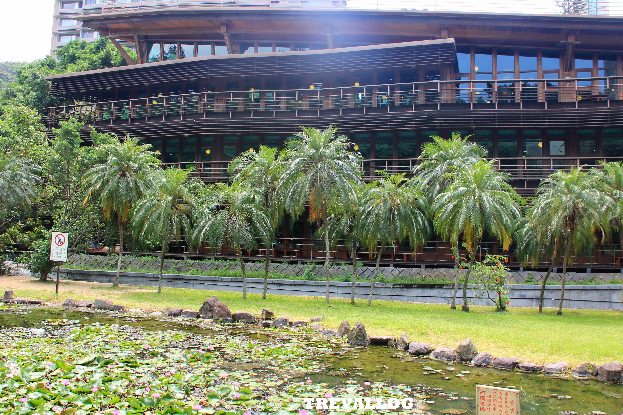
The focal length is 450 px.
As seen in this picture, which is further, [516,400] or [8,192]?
[8,192]

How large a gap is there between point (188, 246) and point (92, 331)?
16.9 meters

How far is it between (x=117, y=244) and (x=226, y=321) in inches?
644

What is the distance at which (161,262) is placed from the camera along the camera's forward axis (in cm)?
2392

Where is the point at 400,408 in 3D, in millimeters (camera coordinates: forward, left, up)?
(7640, -1496, -3382)

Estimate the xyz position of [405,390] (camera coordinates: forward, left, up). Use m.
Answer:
(8.60, -1.78, -3.47)

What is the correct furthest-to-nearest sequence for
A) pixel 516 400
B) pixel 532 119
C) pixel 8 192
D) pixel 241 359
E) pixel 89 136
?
pixel 89 136 > pixel 532 119 > pixel 8 192 > pixel 241 359 > pixel 516 400

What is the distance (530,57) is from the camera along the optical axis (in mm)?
32565

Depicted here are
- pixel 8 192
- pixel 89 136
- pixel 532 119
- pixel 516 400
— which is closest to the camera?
pixel 516 400

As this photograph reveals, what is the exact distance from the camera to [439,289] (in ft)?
75.6

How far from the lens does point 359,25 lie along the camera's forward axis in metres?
33.9

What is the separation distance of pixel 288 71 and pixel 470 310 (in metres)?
21.3

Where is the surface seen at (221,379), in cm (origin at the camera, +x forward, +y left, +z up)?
(871, 172, -328)

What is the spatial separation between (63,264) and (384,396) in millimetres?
29251

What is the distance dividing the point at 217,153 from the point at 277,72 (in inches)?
304

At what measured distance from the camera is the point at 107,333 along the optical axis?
42.0 feet

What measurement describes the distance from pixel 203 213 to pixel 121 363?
1345 cm

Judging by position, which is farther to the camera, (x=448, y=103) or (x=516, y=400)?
(x=448, y=103)

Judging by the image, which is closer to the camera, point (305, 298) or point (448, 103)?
point (305, 298)

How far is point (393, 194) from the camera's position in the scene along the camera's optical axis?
2028 cm

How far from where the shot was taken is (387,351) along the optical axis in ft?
40.2

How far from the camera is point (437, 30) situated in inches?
1279

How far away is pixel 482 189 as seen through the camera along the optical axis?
18.6 m
